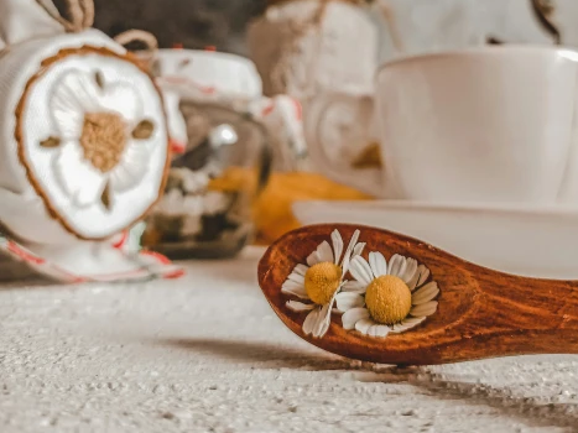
(1) I'd like the real length of the daisy flower at (x=321, y=282), please.
Solution: The object referred to as the daisy flower at (x=321, y=282) is roughly 2.9 cm long.
(2) Out of the white ceramic cup and the ceramic vase, which one is the farther away?
Solution: In terms of distance to the camera, between the white ceramic cup and the ceramic vase the larger belongs to the ceramic vase.
